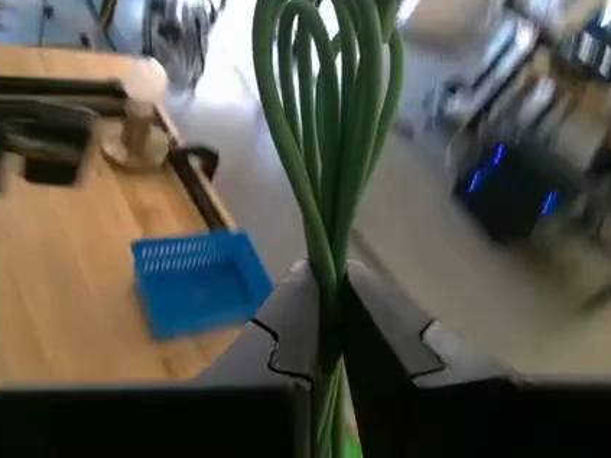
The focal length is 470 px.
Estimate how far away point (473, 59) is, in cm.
390.1
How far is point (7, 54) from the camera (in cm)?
73.1
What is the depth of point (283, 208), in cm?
225.3
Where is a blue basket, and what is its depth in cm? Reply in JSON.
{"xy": [201, 276], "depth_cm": 60.0}
